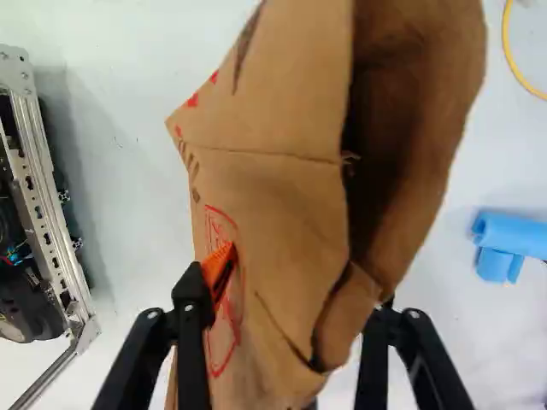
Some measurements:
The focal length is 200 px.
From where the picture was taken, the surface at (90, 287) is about 484 millimetres away.
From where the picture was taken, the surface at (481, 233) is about 328 millimetres away.
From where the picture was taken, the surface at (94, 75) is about 303 millimetres away.
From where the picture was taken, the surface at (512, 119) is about 276 millimetres away.
